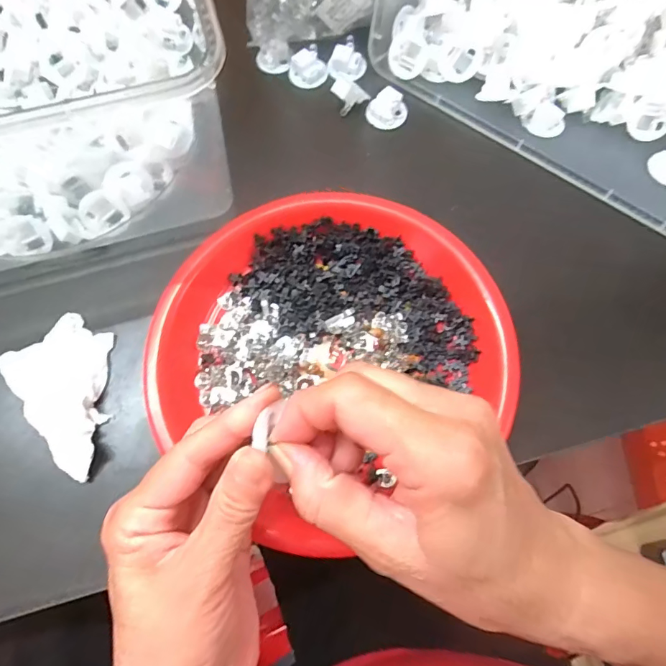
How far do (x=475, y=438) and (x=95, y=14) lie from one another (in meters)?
0.433

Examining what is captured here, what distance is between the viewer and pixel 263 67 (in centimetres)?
39.8

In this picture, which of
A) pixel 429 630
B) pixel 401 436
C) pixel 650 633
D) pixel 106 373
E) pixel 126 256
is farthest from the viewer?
pixel 429 630

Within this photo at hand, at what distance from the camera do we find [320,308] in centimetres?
31.4

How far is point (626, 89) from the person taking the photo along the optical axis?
355mm

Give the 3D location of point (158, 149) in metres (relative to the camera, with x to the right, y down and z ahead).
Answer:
(-0.132, -0.138, 0.343)

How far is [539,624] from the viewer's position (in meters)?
0.162

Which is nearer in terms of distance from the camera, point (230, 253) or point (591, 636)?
point (591, 636)

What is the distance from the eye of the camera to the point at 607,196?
1.129 feet

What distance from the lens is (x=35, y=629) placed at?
302 mm

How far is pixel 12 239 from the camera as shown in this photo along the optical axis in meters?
0.338

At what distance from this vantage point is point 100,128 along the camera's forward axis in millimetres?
336

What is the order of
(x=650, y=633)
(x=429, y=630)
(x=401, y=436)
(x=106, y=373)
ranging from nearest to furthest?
(x=401, y=436), (x=650, y=633), (x=106, y=373), (x=429, y=630)

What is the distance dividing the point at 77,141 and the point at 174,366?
183 mm

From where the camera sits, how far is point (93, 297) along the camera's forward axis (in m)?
0.340

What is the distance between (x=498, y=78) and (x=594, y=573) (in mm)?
352

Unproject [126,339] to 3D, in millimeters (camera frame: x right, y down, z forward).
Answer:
(-148, 5, 326)

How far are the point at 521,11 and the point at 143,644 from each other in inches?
18.50

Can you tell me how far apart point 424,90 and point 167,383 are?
310 millimetres

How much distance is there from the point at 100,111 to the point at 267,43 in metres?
0.156

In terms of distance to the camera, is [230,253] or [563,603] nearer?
[563,603]

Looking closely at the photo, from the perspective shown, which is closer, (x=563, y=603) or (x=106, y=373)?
(x=563, y=603)

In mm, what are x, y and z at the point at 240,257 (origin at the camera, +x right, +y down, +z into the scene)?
(-66, -54, 325)
